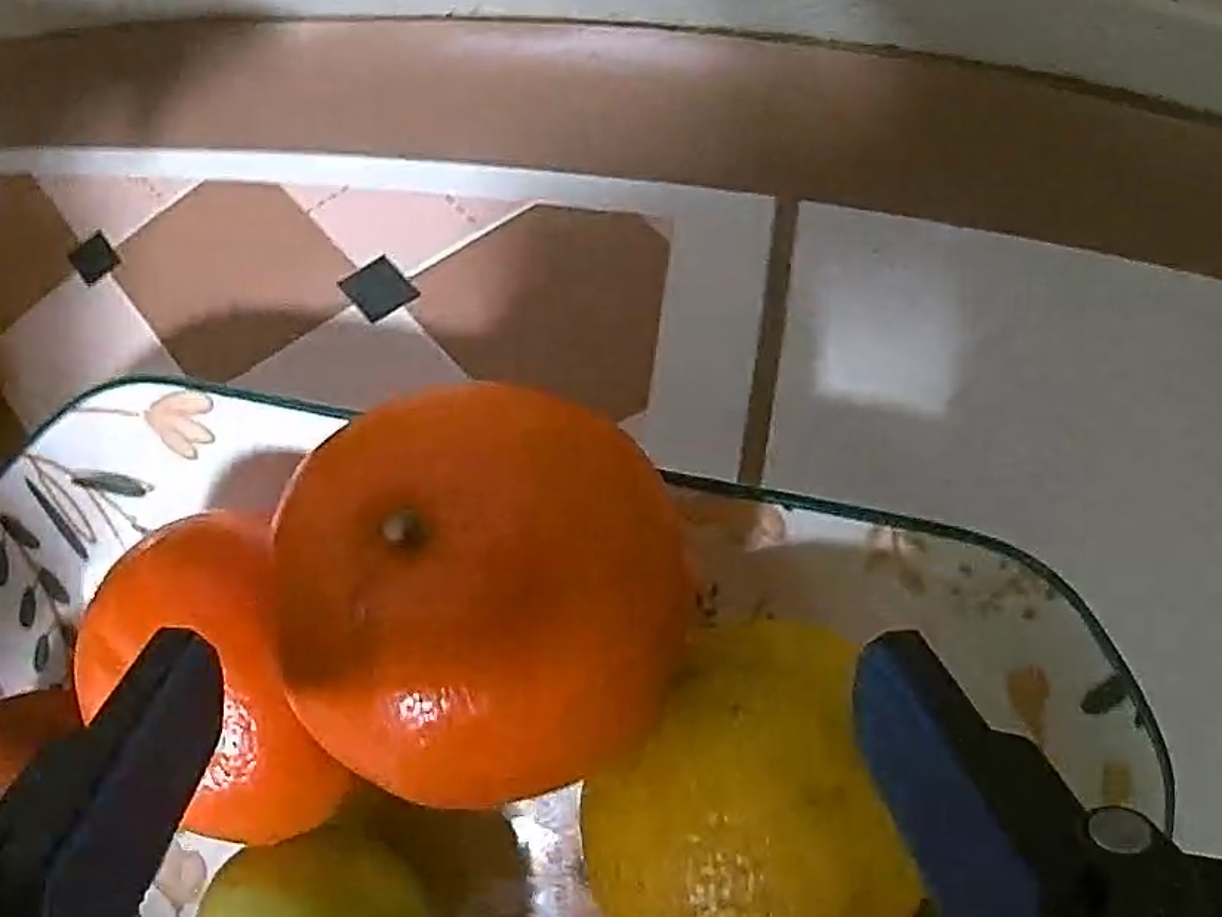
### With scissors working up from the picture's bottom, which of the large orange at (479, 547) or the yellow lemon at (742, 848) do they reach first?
The yellow lemon

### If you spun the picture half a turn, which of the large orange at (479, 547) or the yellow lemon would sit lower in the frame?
The large orange

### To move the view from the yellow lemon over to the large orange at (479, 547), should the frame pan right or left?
Left

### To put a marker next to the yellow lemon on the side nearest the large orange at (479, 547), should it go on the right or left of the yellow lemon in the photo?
Left

